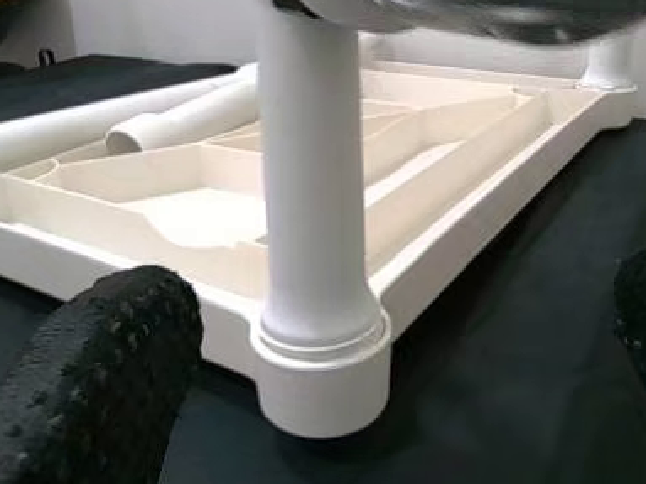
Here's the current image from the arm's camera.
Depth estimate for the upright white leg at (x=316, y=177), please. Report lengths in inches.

About 8.8 in.

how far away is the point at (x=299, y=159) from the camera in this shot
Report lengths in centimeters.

About 22.2 cm.

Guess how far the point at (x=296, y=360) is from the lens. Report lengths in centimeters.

About 24.9 cm.

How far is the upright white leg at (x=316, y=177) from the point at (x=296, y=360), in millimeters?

About 68 mm.

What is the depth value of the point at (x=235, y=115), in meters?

About 0.553 m.

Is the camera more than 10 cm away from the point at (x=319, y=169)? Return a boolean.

True

